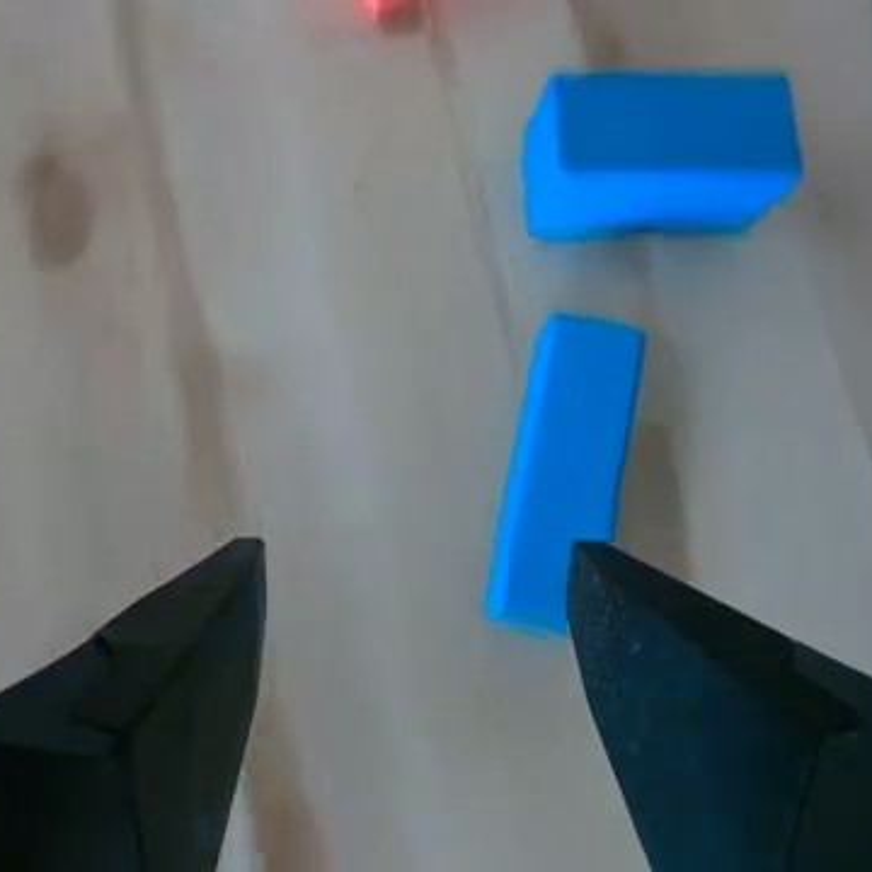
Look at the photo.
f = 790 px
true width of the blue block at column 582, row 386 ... 2.6 centimeters.
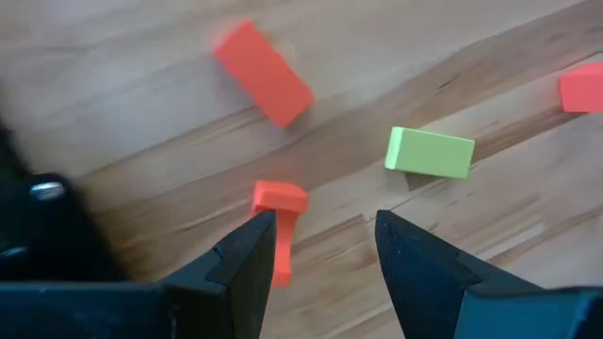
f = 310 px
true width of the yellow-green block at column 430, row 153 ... 2.8 centimeters.
